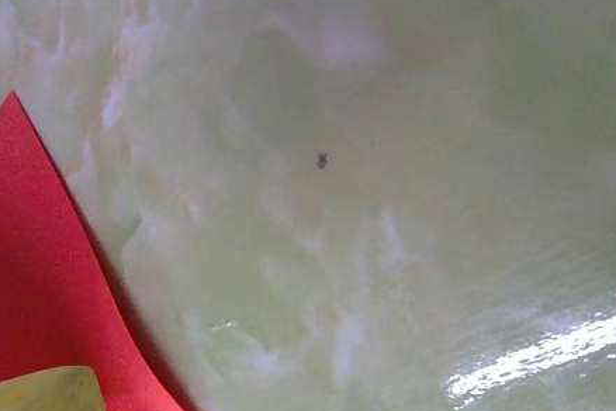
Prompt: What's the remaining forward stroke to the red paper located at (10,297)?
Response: 10.2 cm

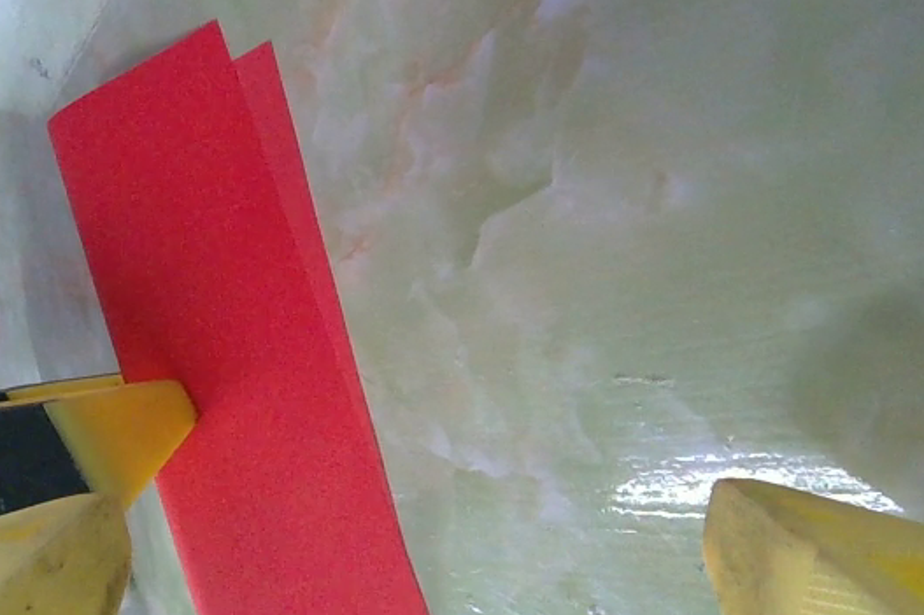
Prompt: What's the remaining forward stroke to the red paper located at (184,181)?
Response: 12.2 cm

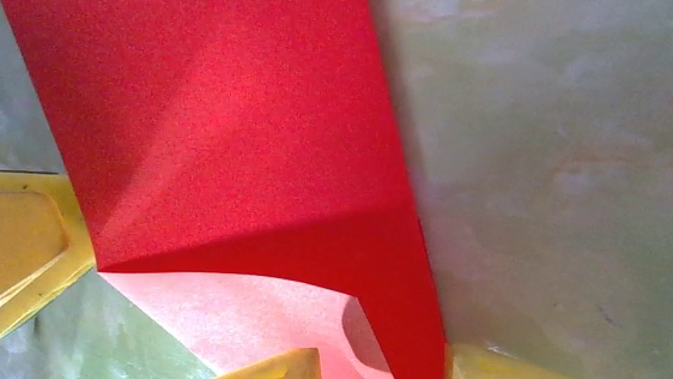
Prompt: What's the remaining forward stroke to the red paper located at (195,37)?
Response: 5.1 cm

